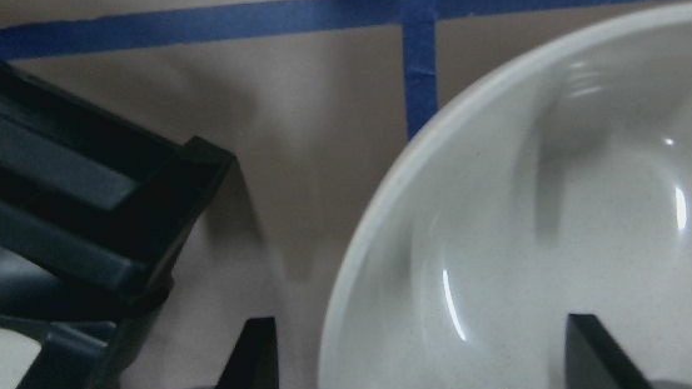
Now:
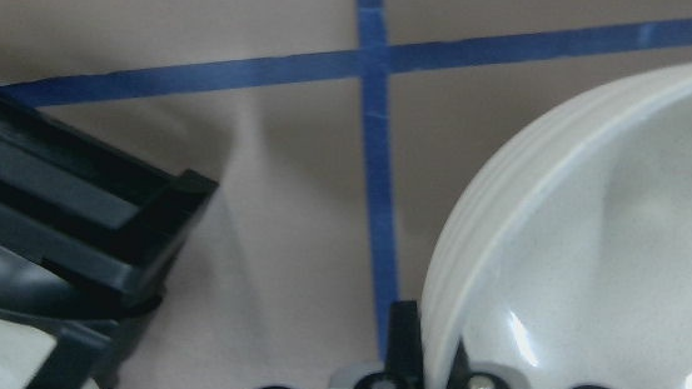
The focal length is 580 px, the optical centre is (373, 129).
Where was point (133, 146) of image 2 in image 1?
[128, 110]
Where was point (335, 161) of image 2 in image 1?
[372, 126]
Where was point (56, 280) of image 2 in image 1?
[40, 272]
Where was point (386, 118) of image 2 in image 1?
[432, 73]
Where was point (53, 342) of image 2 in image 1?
[37, 348]
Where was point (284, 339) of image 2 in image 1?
[312, 336]
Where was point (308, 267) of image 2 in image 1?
[339, 251]
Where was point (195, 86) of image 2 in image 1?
[203, 36]
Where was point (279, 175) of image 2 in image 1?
[305, 143]
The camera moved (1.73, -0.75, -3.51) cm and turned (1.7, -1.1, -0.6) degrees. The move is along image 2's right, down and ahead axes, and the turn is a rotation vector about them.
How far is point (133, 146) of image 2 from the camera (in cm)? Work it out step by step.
Match in image 1: (128, 110)
Lens distortion: small
Without the rotation = (128, 110) rotated by (-1.7, 1.1, 0.6) degrees = (141, 125)
Disparity in y = 125 − 146 = -21 px
Pixels from centre = 125 − 129 = -4 px
Depth = (focal length × move down − pixels from centre × move ahead) ÷ disparity = (580 × (-0.75) − (-4) × (-3.51)) ÷ (-21) = (-435 − 14.04) ÷ (-21) = -449.04 ÷ (-21) = 21.4 cm
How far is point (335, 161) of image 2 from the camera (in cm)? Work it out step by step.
Match in image 1: (372, 126)
Lens distortion: small
Without the rotation = (372, 126) rotated by (-1.7, 1.1, 0.6) degrees = (383, 143)
Disparity in x = 383 − 335 = 48 px
Pixels from centre = 383 − 373 = 10 px
Depth = (focal length × move right − pixels from centre × move ahead) ÷ disparity = (580 × 1.73 − 10 × (-3.51)) ÷ 48 = (1003.4 − (-35.1)) ÷ 48 = 1038.5 ÷ 48 = 21.6 cm
